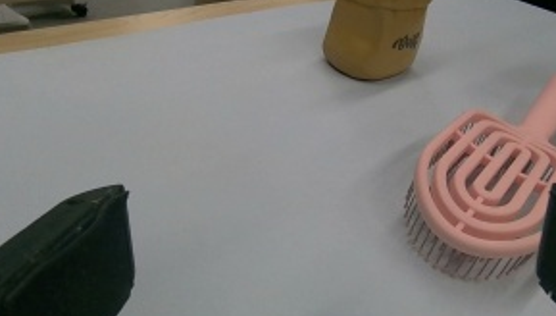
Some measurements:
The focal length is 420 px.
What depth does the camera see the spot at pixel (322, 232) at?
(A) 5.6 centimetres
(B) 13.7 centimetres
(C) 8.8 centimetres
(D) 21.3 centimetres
D

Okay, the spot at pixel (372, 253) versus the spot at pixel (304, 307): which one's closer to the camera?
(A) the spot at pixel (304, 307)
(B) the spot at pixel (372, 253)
A

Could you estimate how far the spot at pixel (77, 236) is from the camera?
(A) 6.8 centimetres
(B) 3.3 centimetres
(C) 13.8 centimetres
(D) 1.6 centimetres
A

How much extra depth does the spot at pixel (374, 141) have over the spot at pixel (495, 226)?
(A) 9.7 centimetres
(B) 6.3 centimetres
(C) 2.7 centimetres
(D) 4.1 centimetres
A

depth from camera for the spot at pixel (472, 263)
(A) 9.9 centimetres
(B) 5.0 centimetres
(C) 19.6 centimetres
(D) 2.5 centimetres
C

